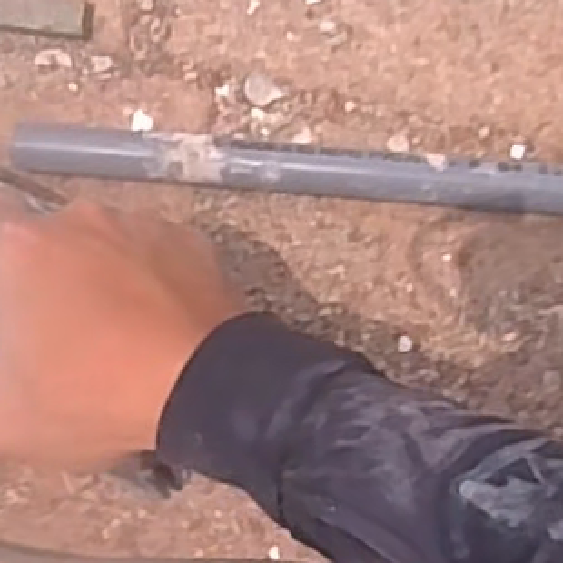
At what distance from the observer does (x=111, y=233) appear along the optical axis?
0.355 metres

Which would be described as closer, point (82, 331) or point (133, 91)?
point (82, 331)

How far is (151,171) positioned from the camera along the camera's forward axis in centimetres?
48.0

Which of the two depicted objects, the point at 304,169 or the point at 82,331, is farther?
the point at 304,169

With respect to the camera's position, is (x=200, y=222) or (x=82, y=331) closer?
(x=82, y=331)

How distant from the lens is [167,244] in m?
0.359

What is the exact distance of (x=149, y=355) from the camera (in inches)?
12.56

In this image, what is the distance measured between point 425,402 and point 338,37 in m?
0.231

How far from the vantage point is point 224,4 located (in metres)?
0.493

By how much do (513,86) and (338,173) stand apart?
89 mm

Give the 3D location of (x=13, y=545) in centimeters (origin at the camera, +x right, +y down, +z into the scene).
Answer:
(-12.9, 12.7, 52.1)

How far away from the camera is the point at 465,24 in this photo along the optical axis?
48.5cm

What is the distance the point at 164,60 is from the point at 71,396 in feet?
0.736

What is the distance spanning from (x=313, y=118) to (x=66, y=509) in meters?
0.220

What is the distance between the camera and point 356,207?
19.69 inches

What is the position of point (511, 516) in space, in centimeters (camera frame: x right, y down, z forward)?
(6.0, 6.1, 28.1)

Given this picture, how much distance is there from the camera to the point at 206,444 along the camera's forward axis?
299 mm

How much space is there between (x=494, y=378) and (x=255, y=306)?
0.116 meters

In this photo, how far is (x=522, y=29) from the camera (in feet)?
1.584

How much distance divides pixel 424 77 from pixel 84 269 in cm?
21.6

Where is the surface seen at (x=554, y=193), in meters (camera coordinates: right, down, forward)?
(0.120, -0.039, 0.469)
